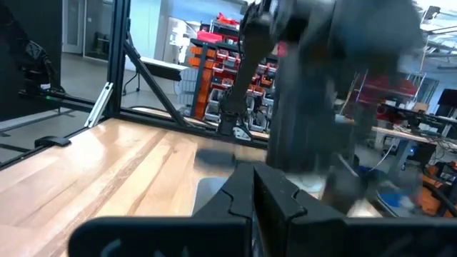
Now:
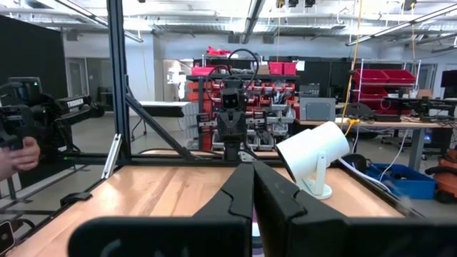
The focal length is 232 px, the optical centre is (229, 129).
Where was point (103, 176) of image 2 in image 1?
[87, 125]
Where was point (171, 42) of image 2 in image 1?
[180, 0]
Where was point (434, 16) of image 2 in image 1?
[451, 31]
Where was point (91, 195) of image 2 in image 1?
[69, 142]
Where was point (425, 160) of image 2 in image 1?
[403, 170]
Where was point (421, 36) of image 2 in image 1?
[433, 49]
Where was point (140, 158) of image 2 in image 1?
[129, 113]
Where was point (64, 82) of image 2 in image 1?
[59, 17]
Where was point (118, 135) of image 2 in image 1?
[109, 83]
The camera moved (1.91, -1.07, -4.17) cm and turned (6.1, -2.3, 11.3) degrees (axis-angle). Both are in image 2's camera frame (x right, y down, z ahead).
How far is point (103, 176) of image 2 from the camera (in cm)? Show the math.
Match in image 1: (87, 125)
Lens distortion: small
With the camera's turn undone = (87, 125) rotated by (-6.1, 2.3, -11.3) degrees = (102, 176)
Shift in x = 102 − 103 = -1 px, too small to triangulate
Depth by eye ≈ 66.0 cm
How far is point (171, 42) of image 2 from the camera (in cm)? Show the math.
Match in image 1: (180, 0)
Lens distortion: small
With the camera's turn undone = (180, 0) rotated by (-6.1, 2.3, -11.3) degrees = (171, 42)
Shift in x = 171 − 171 = 0 px, too small to triangulate
Depth by eye ≈ 516.2 cm
